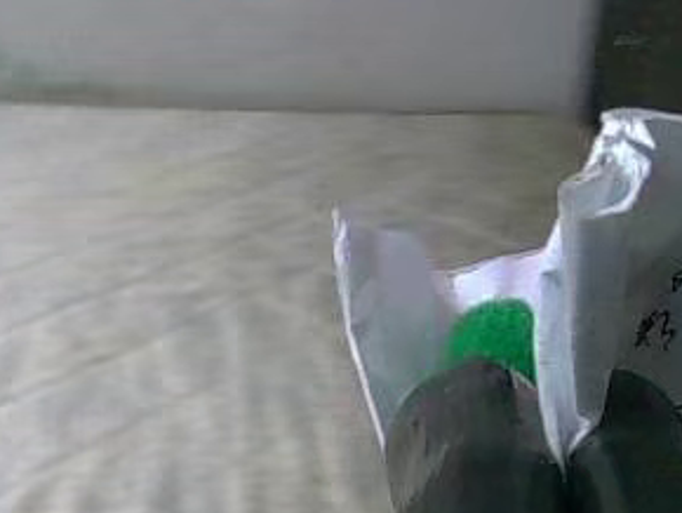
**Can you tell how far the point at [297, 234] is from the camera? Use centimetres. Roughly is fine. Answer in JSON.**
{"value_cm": 106}

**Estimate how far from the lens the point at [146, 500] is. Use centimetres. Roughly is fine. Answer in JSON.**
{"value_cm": 68}

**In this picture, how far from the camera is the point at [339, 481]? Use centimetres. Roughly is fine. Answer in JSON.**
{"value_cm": 70}

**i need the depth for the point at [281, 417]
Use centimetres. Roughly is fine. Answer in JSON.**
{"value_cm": 77}

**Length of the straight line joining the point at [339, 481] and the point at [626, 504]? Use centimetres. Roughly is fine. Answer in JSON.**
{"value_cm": 66}

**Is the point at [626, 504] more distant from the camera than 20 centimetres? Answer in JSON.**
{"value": false}

